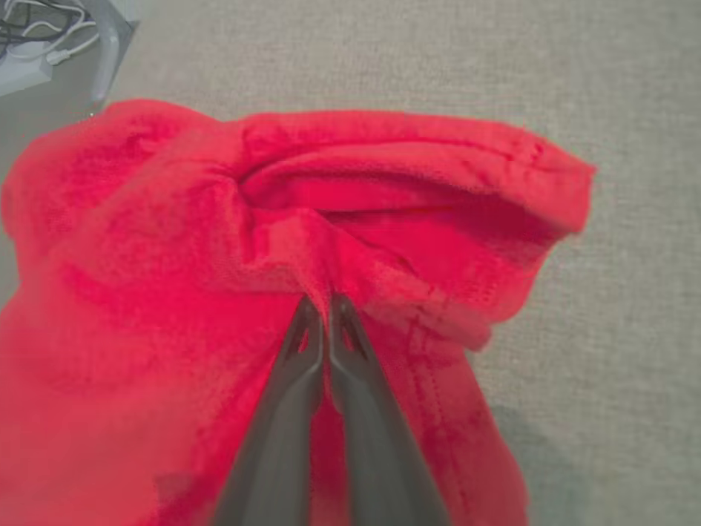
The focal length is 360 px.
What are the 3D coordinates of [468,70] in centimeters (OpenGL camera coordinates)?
(5.4, 8.8, -17.2)

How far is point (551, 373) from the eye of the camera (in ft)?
0.415

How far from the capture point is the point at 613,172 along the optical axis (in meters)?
0.147

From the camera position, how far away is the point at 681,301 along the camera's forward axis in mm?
129

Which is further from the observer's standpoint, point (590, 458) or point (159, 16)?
point (159, 16)

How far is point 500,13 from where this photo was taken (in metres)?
0.184

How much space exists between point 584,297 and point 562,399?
37mm

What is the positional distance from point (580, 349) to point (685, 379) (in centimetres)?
3.5

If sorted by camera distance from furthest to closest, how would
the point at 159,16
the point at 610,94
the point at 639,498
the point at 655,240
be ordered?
the point at 159,16, the point at 610,94, the point at 655,240, the point at 639,498

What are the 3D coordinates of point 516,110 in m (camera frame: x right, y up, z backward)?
(0.072, 0.066, -0.162)

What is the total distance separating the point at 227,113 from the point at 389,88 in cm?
8.0

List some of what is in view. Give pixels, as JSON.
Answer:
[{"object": "crumpled red garment", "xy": [155, 240]}]

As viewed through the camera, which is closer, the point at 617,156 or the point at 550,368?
the point at 550,368

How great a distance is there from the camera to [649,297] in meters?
0.131

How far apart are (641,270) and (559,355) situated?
45mm

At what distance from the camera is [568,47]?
17.2 cm

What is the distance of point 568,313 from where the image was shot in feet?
0.433

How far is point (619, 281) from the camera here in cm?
13.4
